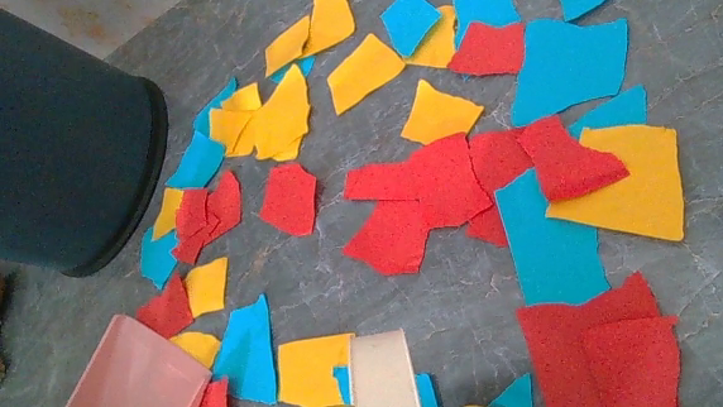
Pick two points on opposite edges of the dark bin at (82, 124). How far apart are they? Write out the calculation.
Physical size ≈ 21.9 cm
Edge pixels: (83, 52), (83, 274)
Apparent size = 274 − 52 = 222 px
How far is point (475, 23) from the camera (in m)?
0.322
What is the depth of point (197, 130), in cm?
46.4
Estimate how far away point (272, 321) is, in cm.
35.6
